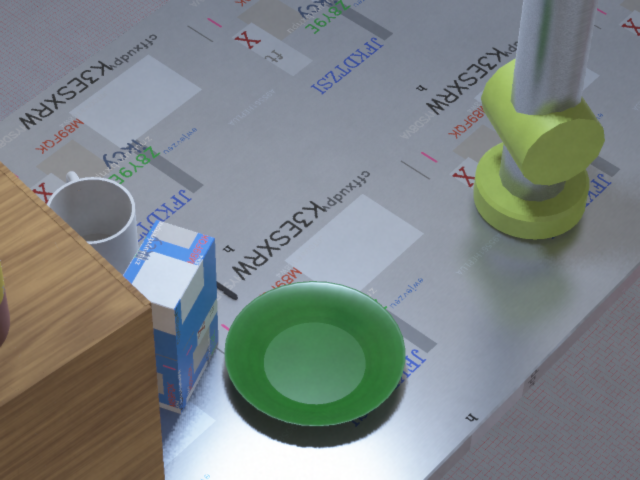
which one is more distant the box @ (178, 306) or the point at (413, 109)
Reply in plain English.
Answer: The point at (413, 109) sits farther back.
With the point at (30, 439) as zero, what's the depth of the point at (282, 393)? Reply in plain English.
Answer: 0.38 m farther.
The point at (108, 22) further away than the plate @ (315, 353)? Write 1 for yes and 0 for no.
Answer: 1
